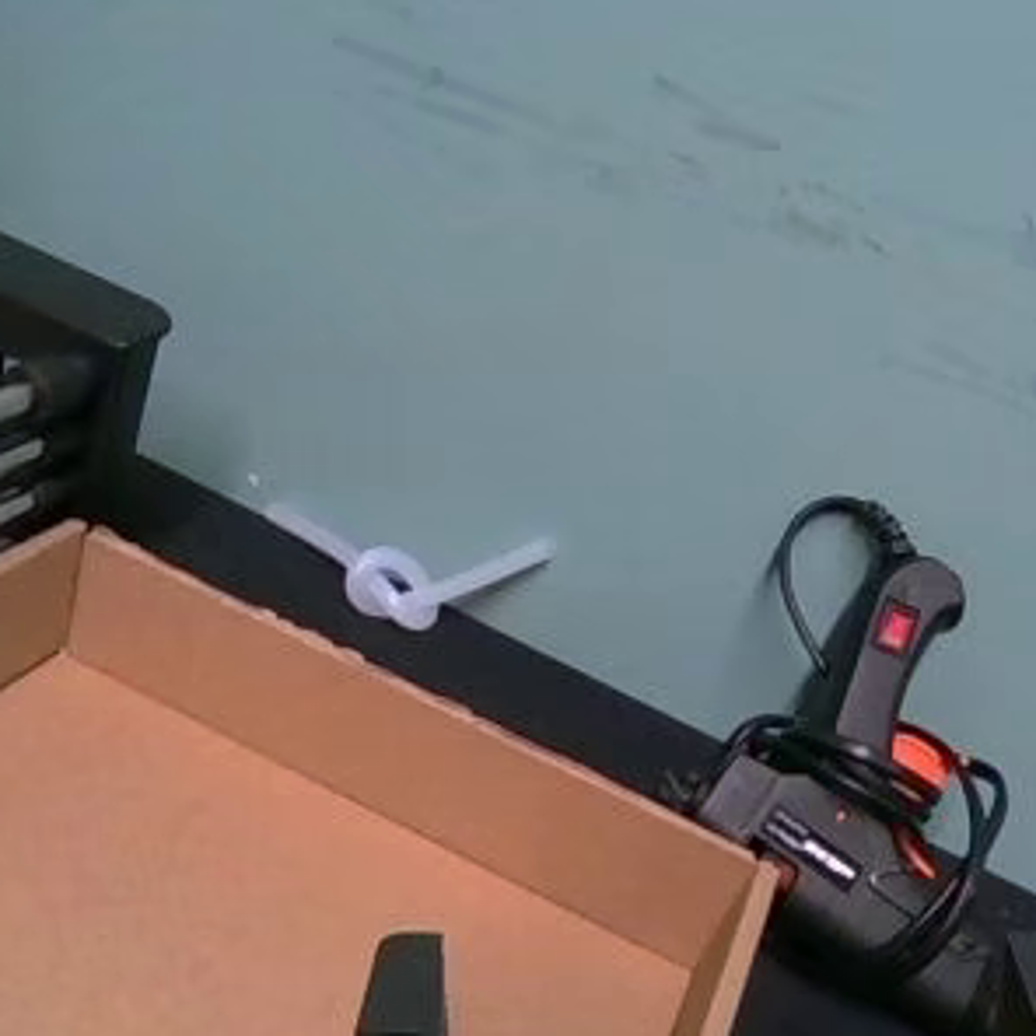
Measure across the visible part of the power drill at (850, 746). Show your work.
True size ≈ 13.3 cm
Edge pixels: (835, 973), (867, 501)
Size in the image = √((867 − 835)² + (973 − 501)²) = 473 px
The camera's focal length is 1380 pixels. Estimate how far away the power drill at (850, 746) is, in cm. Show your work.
Distance from the camera = focal length × true size ÷ size in the image = 1380 × 13.3 ÷ 473 = 38.8 cm
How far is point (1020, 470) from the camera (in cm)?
38.5
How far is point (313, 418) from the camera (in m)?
0.454
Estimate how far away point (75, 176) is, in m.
0.452
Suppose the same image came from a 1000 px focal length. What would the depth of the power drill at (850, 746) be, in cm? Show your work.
Distance from the camera = focal length × true size ÷ size in the image = 1000 × 13.3 ÷ 473 = 28.1 cm
